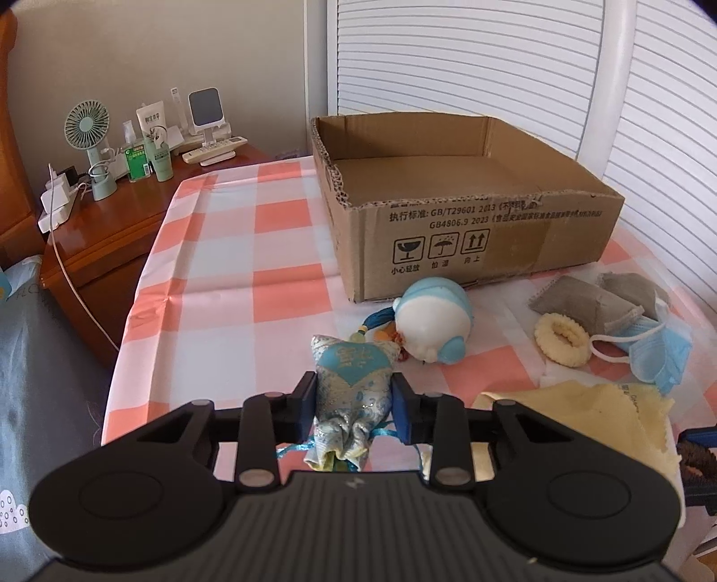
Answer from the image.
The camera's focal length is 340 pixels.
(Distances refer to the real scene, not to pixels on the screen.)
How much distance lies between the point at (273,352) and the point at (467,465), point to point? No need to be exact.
16 centimetres
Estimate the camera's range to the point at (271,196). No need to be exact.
35 centimetres
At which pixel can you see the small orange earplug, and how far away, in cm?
I can't see the small orange earplug here.
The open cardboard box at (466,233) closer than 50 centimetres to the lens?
yes
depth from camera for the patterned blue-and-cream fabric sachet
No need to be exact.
13 centimetres
